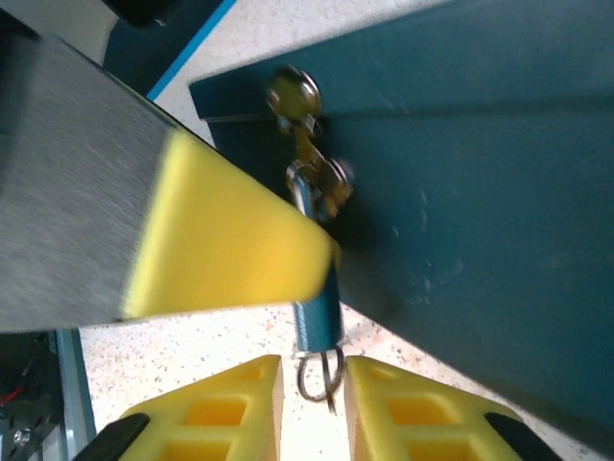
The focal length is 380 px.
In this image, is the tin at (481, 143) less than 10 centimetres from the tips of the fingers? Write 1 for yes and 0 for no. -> 1
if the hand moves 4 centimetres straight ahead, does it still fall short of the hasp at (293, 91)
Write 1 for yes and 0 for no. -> 0
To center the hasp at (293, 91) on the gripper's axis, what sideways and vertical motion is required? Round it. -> Left: 1 centimetre / up: 6 centimetres.
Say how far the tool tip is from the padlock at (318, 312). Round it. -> 2 centimetres.
